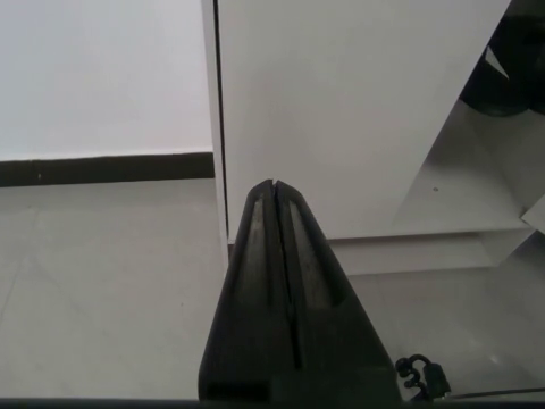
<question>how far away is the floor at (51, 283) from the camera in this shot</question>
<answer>530 millimetres</answer>
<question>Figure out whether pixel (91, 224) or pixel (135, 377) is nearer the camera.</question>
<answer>Pixel (135, 377)</answer>
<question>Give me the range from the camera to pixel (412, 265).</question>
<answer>594 millimetres</answer>
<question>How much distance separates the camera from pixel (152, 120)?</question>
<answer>577 millimetres</answer>
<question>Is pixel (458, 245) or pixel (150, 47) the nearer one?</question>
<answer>Pixel (150, 47)</answer>
